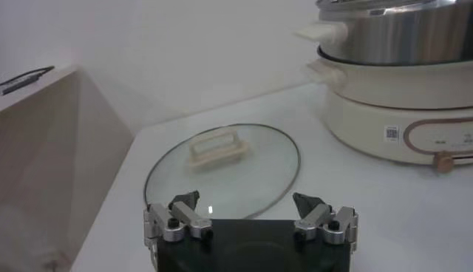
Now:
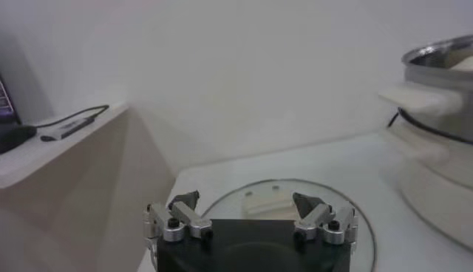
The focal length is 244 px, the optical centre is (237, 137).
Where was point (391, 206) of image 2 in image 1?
[317, 134]
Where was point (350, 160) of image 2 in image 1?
[290, 104]
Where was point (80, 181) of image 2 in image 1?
[37, 149]
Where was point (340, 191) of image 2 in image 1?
[278, 128]
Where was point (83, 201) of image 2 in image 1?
[44, 169]
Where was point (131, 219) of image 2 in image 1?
[96, 182]
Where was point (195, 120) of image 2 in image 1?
[147, 79]
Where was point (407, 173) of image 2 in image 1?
[327, 104]
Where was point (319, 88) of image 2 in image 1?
[261, 40]
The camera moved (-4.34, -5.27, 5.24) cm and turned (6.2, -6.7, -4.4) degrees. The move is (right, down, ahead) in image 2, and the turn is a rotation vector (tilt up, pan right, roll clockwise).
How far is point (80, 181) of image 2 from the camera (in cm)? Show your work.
Same point in image 1: (37, 149)
Lens distortion: small
With the camera's turn undone = (37, 149) rotated by (-6.2, 6.7, 4.4) degrees = (78, 160)
Disparity in y = 160 - 181 = -21 px
Pixels from centre = 160 - 137 = 23 px
Depth = (focal length · move down - pixels from centre · move ahead) / disparity = (244 · (-5.27) - 23 · 5.24) / (-21) = (-1285.88 - 120.52) / (-21) = -1406.4 / (-21) = 67.0 cm
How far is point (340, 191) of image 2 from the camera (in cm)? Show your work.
Same point in image 1: (278, 128)
Lens distortion: small
With the camera's turn undone = (278, 128) rotated by (-6.2, 6.7, 4.4) degrees = (308, 159)
Disparity in x = 308 - 340 = -32 px
Pixels from centre = 308 - 237 = 71 px
Depth = (focal length · move right - pixels from centre · move ahead) / disparity = (244 · (-4.34) - 71 · 5.24) / (-32) = (-1058.96 - 372.04) / (-32) = -1431 / (-32) = 44.7 cm
